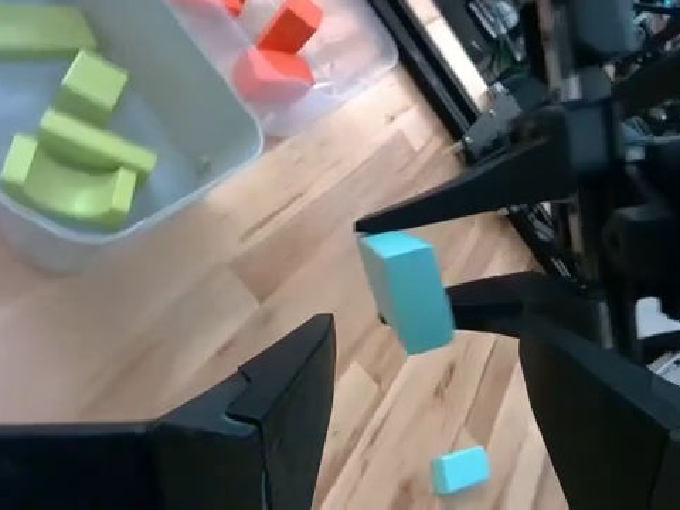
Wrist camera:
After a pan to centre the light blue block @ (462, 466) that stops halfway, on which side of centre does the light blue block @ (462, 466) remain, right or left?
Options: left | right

right

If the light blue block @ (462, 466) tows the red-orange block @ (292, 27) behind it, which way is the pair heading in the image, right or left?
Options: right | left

right

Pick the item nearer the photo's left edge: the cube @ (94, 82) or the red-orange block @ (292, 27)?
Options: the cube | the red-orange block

the cube

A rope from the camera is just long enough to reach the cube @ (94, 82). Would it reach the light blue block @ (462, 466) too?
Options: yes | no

no

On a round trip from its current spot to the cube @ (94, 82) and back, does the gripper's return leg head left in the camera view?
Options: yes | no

no

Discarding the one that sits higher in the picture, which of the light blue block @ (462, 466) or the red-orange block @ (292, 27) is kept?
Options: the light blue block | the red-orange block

the light blue block

